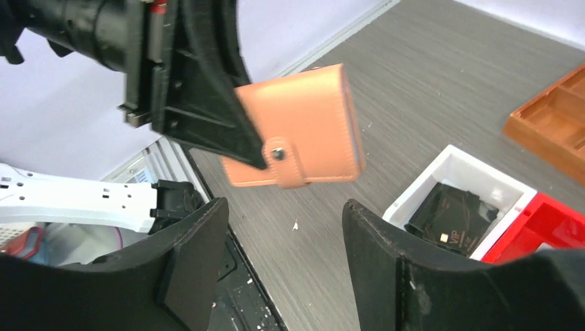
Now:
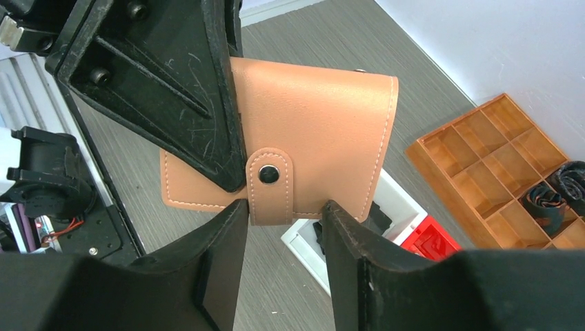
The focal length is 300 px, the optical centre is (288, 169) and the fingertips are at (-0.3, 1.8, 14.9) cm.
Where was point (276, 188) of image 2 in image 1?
[288, 162]
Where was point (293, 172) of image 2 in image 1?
[295, 149]
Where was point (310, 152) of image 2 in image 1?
[301, 133]
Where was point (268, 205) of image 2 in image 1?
[285, 175]
